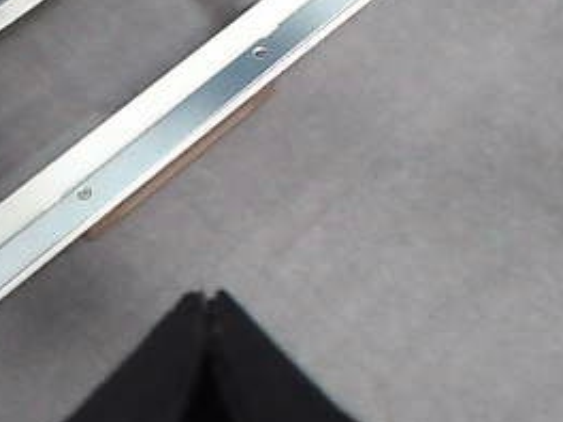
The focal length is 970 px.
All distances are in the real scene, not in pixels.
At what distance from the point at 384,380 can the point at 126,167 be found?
0.542 ft

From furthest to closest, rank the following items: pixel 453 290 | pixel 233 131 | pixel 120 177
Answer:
pixel 233 131, pixel 453 290, pixel 120 177

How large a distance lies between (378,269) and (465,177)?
0.074 metres

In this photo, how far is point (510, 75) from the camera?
22.26 inches

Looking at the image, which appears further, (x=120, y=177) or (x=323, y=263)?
(x=323, y=263)

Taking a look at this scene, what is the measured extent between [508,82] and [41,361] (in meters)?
0.302

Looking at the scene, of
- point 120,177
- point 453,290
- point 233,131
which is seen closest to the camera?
point 120,177

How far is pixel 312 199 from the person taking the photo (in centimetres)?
53.0

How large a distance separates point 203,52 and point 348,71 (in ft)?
0.308

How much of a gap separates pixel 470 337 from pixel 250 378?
0.411 m

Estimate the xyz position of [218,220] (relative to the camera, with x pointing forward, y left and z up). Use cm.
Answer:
(52.4, 3.4, -0.5)

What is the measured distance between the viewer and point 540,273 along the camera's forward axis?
1.693ft

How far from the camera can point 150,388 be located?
101mm

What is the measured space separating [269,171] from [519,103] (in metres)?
0.148

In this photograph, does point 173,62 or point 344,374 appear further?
point 173,62

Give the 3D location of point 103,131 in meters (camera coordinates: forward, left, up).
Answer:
(0.494, 0.092, 0.041)

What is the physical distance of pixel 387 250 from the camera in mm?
520

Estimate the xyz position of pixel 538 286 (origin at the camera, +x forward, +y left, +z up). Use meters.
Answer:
(0.513, -0.131, -0.038)

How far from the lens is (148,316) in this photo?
1.644 ft

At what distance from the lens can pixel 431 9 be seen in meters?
0.584

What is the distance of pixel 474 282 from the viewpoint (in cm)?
51.3

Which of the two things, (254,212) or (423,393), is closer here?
(423,393)

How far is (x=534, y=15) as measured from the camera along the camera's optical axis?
0.583 m
